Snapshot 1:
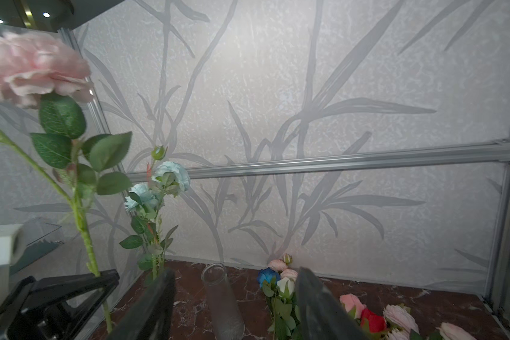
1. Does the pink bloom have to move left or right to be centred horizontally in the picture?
right
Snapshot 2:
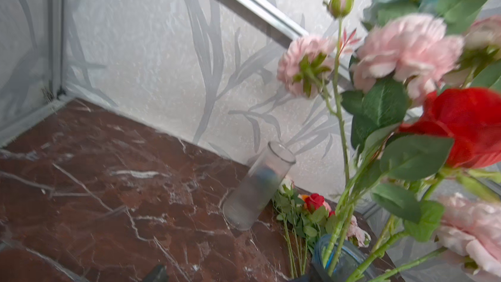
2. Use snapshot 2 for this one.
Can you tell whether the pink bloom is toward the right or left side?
right
